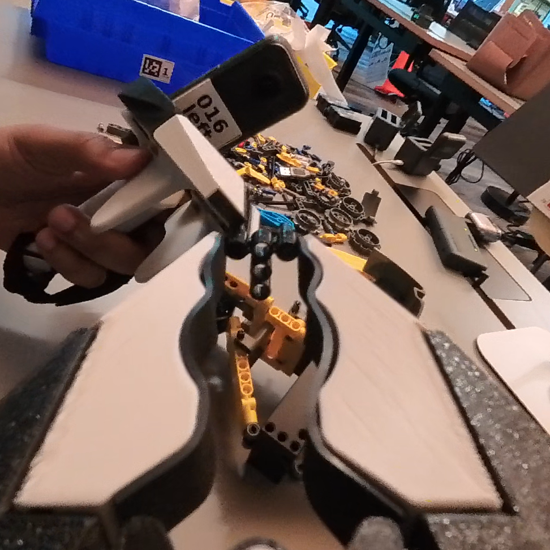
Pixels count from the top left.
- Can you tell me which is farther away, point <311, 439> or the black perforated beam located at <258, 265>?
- the black perforated beam located at <258, 265>
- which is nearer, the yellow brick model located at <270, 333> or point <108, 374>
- point <108, 374>
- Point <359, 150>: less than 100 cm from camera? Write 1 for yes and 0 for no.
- 1
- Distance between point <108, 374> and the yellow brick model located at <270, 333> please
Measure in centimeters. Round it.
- 22 cm
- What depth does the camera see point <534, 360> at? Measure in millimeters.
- 511 mm
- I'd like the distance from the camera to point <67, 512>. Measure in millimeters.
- 61 mm
